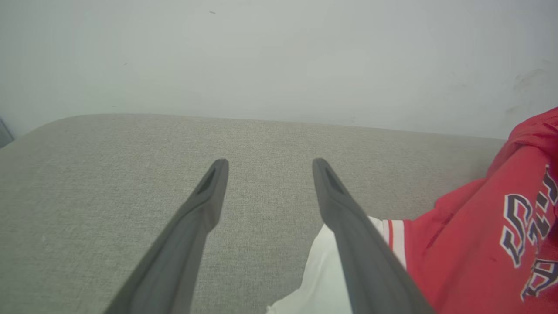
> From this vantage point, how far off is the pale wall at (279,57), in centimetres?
Looks like 49.4 cm.
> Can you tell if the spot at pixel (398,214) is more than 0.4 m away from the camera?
No.
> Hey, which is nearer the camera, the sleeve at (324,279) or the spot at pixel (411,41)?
That's the sleeve at (324,279).
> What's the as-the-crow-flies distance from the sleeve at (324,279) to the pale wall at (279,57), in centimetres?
My estimate is 45.7 cm.
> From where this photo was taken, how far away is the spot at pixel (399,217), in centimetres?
It's roughly 22.6 cm from the lens.
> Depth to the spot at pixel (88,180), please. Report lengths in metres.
It's 0.233 m away.
